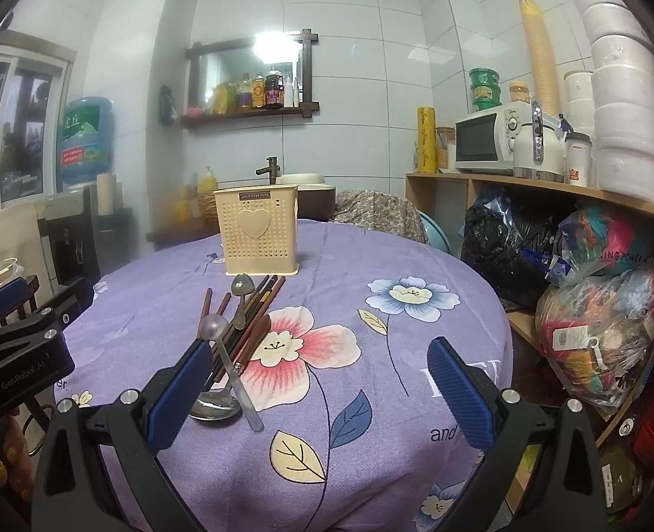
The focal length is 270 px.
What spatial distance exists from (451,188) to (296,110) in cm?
91.8

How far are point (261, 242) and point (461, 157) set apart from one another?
39.61 inches

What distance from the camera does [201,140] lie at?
1.279 meters

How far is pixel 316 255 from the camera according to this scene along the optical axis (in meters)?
0.564

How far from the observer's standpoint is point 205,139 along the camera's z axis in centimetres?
128.1

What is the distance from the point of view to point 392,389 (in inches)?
8.12

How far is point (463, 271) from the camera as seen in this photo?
1.506 feet

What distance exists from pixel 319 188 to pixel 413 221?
0.411m

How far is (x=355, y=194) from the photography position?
1.098m

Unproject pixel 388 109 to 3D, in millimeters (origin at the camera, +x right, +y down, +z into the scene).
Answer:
(359, -892, 1316)

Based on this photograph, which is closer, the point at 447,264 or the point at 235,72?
the point at 447,264

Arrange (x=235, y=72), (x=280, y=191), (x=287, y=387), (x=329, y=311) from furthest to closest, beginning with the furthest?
(x=235, y=72), (x=280, y=191), (x=329, y=311), (x=287, y=387)

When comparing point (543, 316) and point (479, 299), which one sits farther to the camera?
point (543, 316)

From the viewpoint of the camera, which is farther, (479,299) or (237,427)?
(479,299)

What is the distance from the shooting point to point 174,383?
0.071 m

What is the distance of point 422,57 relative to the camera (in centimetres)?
120.5

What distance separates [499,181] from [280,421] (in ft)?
2.766

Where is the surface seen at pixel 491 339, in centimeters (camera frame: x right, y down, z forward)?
(19.2, 8.5, 26.1)

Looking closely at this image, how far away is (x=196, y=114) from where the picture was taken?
3.748ft

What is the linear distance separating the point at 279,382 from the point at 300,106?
1376 mm

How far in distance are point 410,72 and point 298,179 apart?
108.3 cm

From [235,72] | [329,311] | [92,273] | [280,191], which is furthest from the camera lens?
[235,72]

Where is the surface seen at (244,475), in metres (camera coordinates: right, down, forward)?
(-0.051, 0.133, 0.125)
